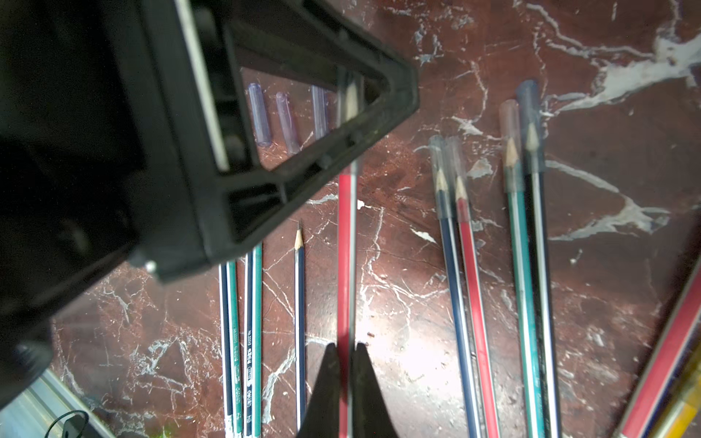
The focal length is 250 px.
Prompt: how far away is the red pencil at column 344, row 265 from the camera in this shot
Answer in inches. Round it.
Response: 4

Prompt: Could you work out the distance between point column 160, row 411 and the red pencil at column 344, row 265? Answer in inches. Round it.
Response: 12

Prompt: So is point column 498, row 45 further from the camera than 10 inches, would you say?
Response: no

